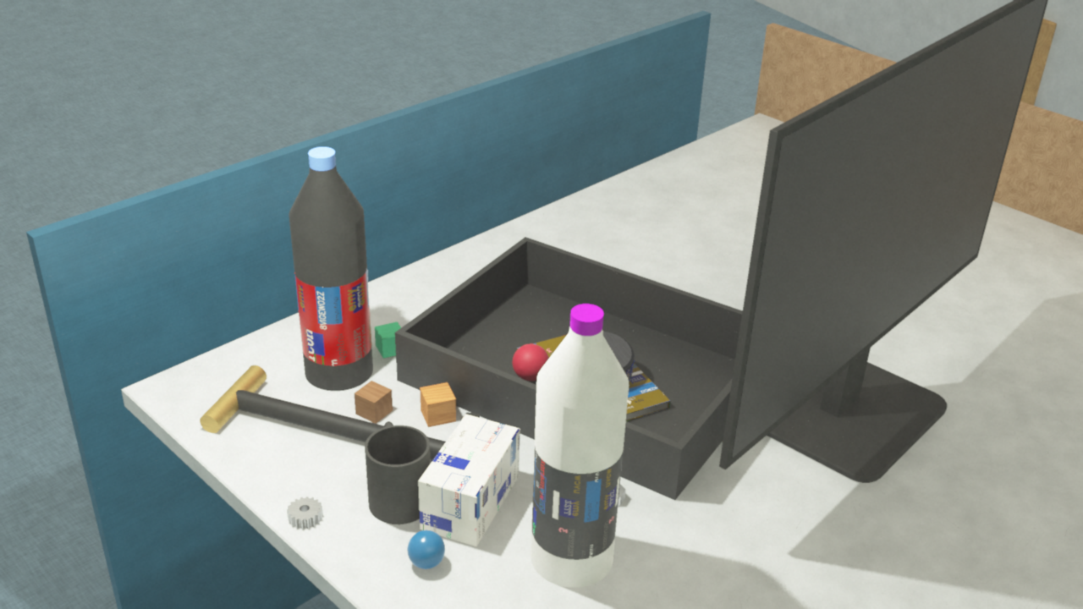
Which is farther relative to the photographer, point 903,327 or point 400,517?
point 903,327

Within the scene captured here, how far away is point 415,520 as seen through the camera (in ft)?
4.131

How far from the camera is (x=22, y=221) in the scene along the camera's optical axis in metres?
3.296

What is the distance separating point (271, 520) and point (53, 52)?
3.730m

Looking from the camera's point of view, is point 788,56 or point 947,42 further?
point 788,56

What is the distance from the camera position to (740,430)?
46.28 inches

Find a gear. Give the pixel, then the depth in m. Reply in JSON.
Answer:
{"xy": [305, 512], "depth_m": 1.245}

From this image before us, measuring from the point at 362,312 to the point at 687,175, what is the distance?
31.23 inches

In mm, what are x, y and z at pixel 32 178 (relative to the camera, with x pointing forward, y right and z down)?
(3524, -1567, -389)

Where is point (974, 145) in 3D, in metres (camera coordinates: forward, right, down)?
(1.383, 0.523, -0.193)

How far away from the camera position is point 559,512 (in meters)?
1.132

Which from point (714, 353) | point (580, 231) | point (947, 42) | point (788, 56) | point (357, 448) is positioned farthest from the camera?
point (788, 56)

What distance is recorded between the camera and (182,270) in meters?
1.626

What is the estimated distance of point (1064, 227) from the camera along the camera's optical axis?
6.173 feet

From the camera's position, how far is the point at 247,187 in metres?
1.647

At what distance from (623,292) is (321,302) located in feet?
1.414

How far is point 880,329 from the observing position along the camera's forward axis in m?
1.384

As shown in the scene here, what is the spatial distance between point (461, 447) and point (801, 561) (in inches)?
15.21

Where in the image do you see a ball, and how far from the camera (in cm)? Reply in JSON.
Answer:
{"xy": [530, 361], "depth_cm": 143.2}
